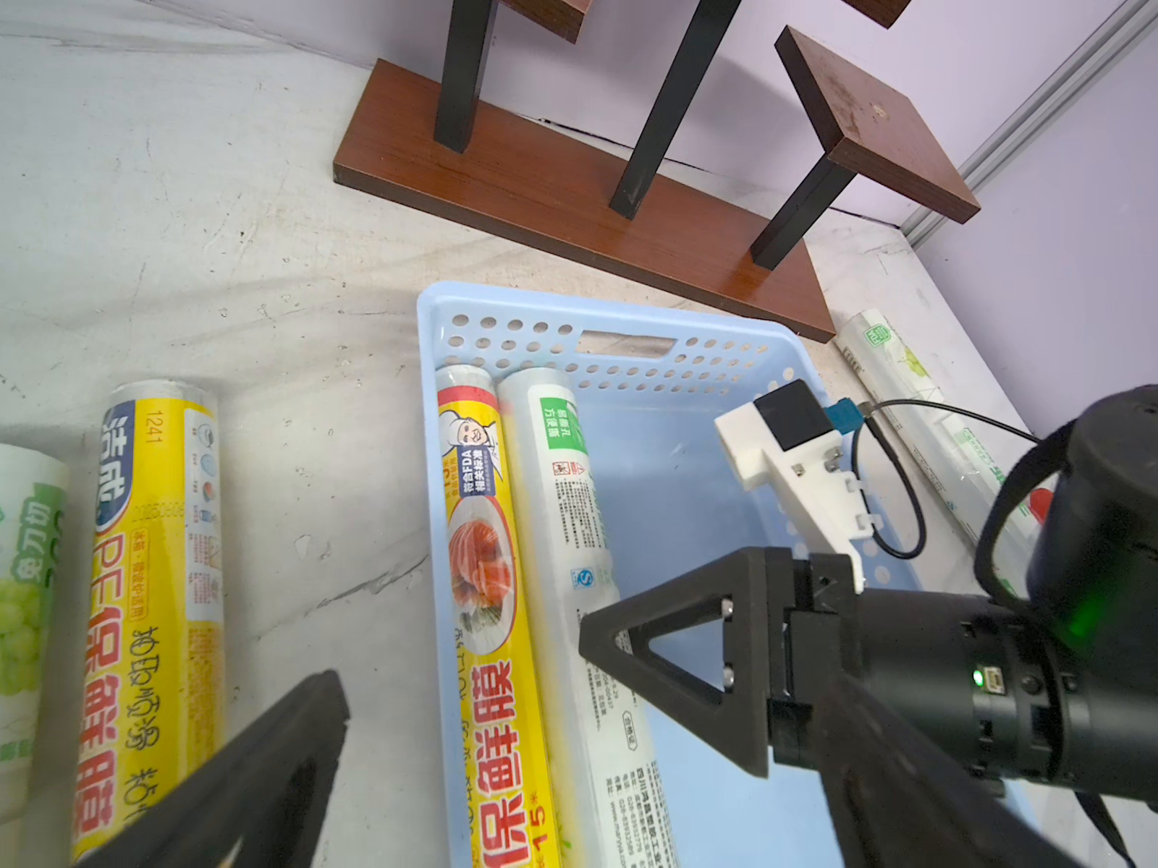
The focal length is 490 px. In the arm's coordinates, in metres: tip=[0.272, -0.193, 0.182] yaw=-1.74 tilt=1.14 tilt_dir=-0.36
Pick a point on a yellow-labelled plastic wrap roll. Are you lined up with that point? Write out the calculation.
Yellow-labelled plastic wrap roll: at (155, 652)
Where the gripper would land if lowered straight down: (462, 759)
Error right in the picture: about -0.113 m
Error up in the picture: about 0.027 m
Picture right, in the arm's axes = (cos(yaw), sin(yaw)) = (cos(-1.74), sin(-1.74)) = (-0.168, -0.986)
Picture up, in the arm's axes = (-sin(yaw), cos(yaw)) = (0.986, -0.168)
Move = error right * picture right + error up * picture up = -0.113 * (-0.168, -0.986) + 0.027 * (0.986, -0.168) = (0.046, 0.107) m
Goal = tip + move = (0.272, -0.193) + (0.046, 0.107) = (0.318, -0.086) m
Distance to move = sqrt(0.046^2 + 0.107^2) = 0.116 m
Lined up (within 0.02 m)? 0.116 >= 0.02, so no
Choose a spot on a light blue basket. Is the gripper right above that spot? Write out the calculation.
Light blue basket: at (681, 513)
Where the gripper would land if lowered straight down: (462, 759)
Error right in the picture: about 0.132 m
Error up in the picture: about 0.137 m
Picture right, in the arm's axes = (cos(yaw), sin(yaw)) = (cos(-1.74), sin(-1.74)) = (-0.168, -0.986)
Picture up, in the arm's axes = (-sin(yaw), cos(yaw)) = (0.986, -0.168)
Move = error right * picture right + error up * picture up = 0.132 * (-0.168, -0.986) + 0.137 * (0.986, -0.168) = (0.113, -0.153) m
Goal = tip + move = (0.272, -0.193) + (0.113, -0.153) = (0.385, -0.346) m
Distance to move = sqrt(0.113^2 + (-0.153)^2) = 0.190 m
Lined up (within 0.02 m)? 0.190 >= 0.02, so no
